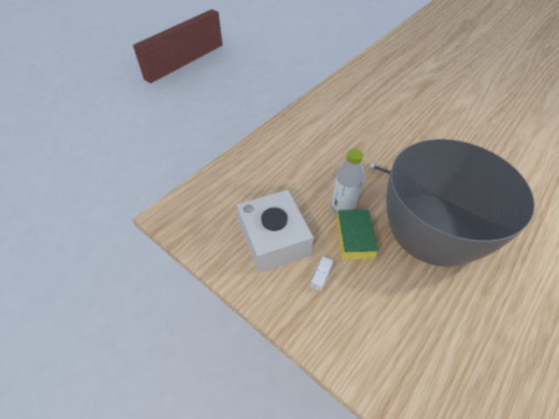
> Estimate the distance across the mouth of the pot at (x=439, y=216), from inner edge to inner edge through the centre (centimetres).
About 24.9 cm.
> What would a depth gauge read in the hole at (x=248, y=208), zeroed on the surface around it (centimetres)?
About 1.2 cm.
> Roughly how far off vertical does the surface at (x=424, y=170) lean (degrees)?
About 15°.
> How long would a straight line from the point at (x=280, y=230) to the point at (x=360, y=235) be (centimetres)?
About 16.4 cm.
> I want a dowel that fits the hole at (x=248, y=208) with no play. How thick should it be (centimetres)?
About 2.2 cm.
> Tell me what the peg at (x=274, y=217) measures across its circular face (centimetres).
About 5.3 cm.
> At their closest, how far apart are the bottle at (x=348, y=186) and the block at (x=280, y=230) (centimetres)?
About 9.2 cm.
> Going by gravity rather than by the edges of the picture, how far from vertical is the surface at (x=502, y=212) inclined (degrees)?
About 14°.
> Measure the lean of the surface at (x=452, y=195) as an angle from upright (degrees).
About 23°.
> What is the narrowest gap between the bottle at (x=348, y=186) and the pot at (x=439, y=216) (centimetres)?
About 4.6 cm.
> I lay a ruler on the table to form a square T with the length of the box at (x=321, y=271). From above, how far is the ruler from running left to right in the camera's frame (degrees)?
About 25°.
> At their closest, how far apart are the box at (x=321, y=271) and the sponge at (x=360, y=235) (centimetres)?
About 2.7 cm.
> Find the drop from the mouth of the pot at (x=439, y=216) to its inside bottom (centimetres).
About 14.1 cm.
